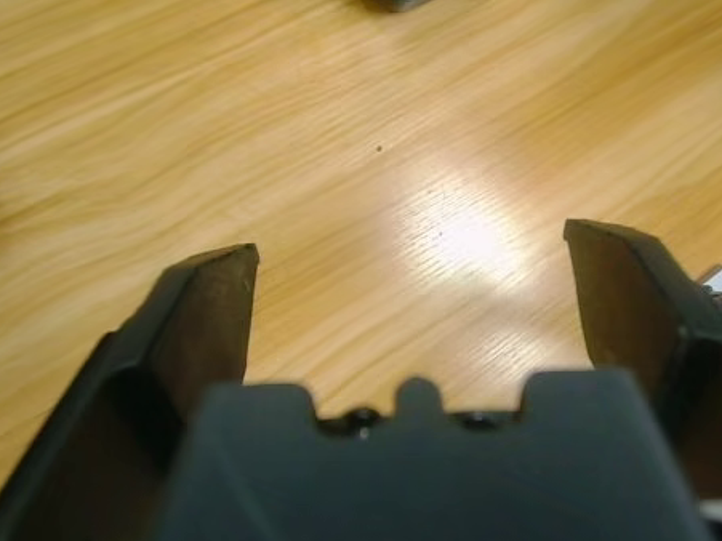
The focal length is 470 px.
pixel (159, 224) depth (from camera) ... 28.5 cm.
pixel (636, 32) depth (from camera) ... 34.8 cm.
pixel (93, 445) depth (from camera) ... 7.1 cm.
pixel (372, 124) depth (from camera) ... 30.9 cm.
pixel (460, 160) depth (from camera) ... 32.1 cm.
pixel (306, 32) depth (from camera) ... 29.9 cm.
